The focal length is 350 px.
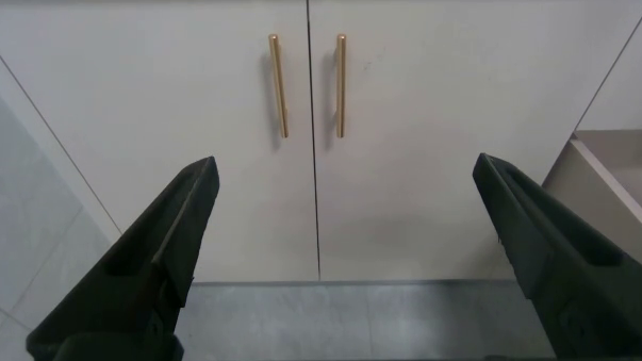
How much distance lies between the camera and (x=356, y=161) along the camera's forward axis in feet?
1.867

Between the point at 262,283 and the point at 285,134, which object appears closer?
the point at 285,134

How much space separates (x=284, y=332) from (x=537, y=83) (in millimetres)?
752

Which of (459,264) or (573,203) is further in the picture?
(459,264)

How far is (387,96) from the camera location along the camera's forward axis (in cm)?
48.5

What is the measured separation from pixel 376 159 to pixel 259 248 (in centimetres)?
33.5

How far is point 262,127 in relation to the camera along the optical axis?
0.519 m

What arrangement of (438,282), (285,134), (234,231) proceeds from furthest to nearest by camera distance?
(438,282) > (234,231) > (285,134)

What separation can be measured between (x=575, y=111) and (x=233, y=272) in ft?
2.375

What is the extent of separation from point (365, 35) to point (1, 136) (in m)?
0.527

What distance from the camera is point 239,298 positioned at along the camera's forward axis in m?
0.926

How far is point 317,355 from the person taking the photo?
81.8cm

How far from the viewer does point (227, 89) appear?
47.4 centimetres

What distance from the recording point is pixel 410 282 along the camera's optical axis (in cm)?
94.5

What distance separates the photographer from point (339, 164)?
57.4 cm

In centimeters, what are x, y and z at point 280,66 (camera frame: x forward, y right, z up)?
(41.3, -4.9, 13.5)

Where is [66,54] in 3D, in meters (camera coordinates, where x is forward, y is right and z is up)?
(0.438, -0.324, 0.160)

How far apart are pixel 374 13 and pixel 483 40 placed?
145 millimetres

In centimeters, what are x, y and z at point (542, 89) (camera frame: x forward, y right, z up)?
(48.3, 30.9, 12.7)

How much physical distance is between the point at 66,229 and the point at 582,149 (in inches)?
34.88

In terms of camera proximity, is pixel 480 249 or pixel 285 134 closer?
pixel 285 134

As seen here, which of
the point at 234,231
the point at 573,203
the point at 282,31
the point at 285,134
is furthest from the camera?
the point at 234,231

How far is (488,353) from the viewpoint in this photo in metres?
0.812
